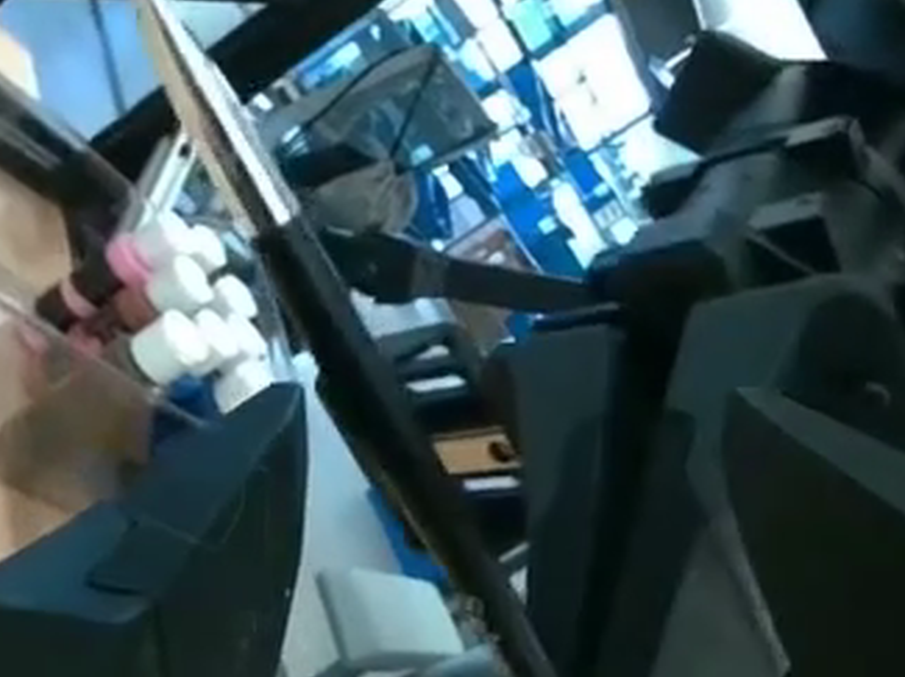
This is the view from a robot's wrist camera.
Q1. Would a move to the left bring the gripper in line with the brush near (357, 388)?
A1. yes

